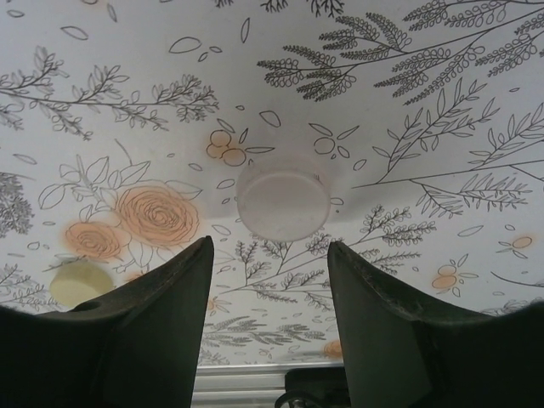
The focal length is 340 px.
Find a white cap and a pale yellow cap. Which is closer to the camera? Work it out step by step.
White cap: pixel (283, 202), depth ≈ 14.1 cm
Pale yellow cap: pixel (81, 282), depth ≈ 18.6 cm
Comparison: 14.1 < 18.6
Closer: white cap
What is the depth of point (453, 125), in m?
0.127
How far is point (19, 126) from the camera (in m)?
0.131
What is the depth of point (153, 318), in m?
0.076
